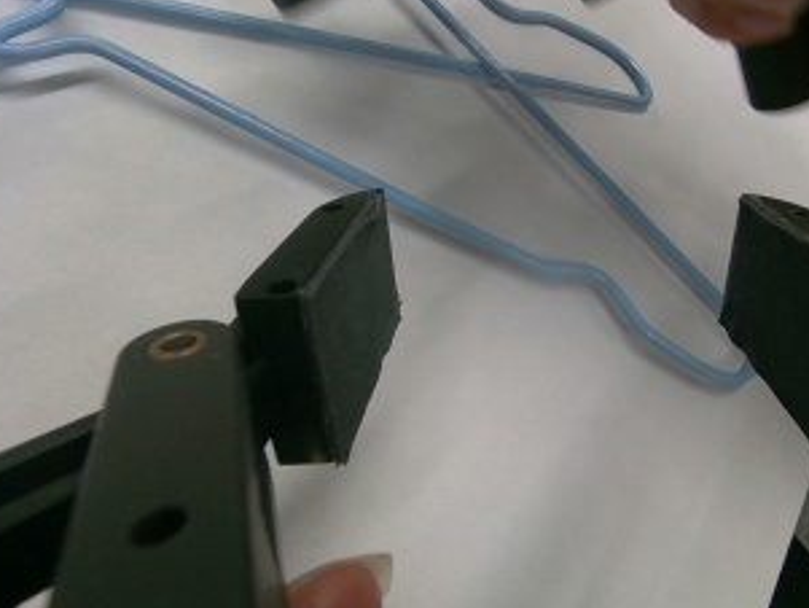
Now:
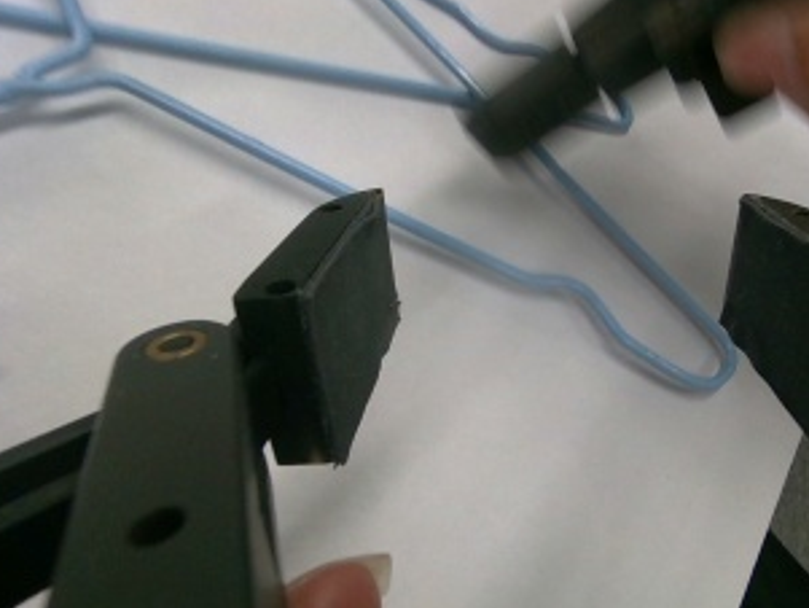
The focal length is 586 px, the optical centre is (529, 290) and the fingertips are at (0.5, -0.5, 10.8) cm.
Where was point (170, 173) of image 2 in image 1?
[154, 150]
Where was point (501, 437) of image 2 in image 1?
[512, 435]
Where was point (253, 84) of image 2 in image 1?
[245, 52]
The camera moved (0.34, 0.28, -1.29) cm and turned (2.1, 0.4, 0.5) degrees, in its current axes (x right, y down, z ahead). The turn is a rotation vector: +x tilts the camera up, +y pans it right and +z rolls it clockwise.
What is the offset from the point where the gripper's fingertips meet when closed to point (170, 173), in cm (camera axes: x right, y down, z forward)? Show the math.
Match in image 1: (154, 150)
Lens distortion: small
Corrected for the turn = (154, 150) rotated by (-2.1, -0.4, -0.5) degrees = (150, 175)
Disparity in x = 150 − 170 = -20 px
Pixels from centre = 150 − 529 = -379 px
Depth = (focal length × move right − pixels from centre × move ahead) / disparity = (586 × 0.34 − (-379) × (-1.29)) / (-20) = (199.24 − 488.91) / (-20) = -289.67 / (-20) = 14.5 cm
Right of the camera = (x − centre x) × depth / focal length = (170 − 529) × 14.5 / 586 = -8.9 cm
Down from the camera = (y − centre y) × depth / focal length = (173 − 290) × 14.5 / 586 = -2.9 cm
Offset = (right, down, depth) − fingertips = (-8.9, -2.9, 14.5) − (0.5, -0.5, 10.8) = (-9.4, -2.4, 3.7) cm
Between the fingers? no
